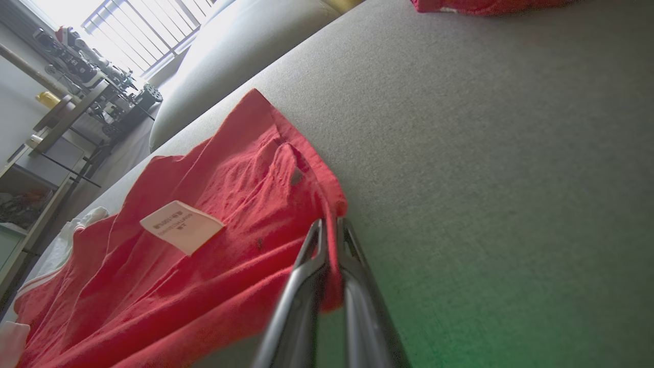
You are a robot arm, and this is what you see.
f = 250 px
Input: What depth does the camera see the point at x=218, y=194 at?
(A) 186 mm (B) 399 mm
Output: A
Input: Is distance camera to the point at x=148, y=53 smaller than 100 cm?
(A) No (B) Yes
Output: A
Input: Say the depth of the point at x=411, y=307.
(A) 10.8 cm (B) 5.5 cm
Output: A
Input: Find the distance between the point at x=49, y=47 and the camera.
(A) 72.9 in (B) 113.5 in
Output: A
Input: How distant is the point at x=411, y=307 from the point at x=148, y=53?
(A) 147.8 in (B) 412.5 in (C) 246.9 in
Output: A
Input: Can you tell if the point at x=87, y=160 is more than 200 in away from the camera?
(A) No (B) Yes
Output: A
